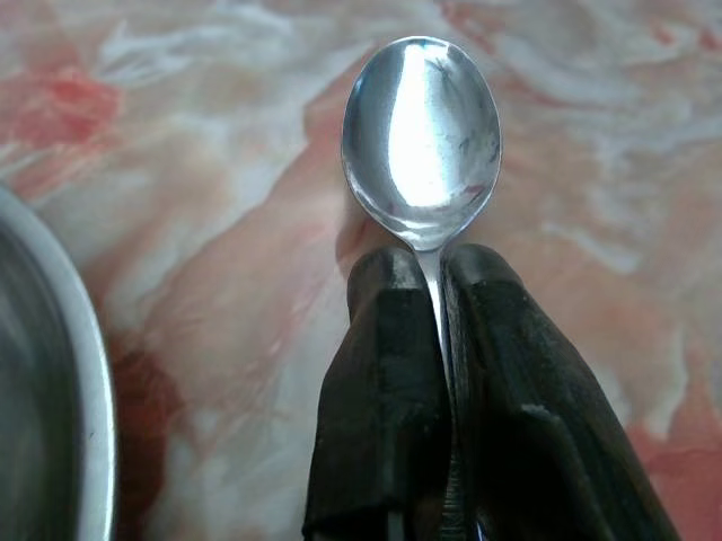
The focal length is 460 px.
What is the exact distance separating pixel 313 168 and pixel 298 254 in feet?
0.110

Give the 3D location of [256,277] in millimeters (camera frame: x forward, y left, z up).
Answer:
(123, 27, -4)

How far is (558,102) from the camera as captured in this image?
18.1cm

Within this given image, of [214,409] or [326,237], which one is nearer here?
[214,409]

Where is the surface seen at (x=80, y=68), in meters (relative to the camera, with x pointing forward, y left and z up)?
(0.170, 0.105, 0.074)

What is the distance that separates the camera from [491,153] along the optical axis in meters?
0.128

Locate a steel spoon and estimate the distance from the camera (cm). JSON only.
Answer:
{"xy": [420, 129], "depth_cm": 12.3}

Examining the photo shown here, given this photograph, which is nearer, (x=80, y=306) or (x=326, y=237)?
(x=80, y=306)

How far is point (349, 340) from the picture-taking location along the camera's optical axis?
79 millimetres

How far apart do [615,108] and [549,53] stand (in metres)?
0.040

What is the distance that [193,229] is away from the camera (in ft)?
0.431

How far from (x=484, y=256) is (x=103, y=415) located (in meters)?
0.075

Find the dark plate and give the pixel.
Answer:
[51, 372]

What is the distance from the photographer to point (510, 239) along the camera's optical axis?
13.6 cm

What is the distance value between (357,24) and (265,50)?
0.045 meters

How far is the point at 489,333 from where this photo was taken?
0.066 metres

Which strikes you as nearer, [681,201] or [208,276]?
[208,276]

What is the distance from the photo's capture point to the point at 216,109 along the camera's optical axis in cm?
16.1

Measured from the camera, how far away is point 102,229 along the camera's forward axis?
130 millimetres
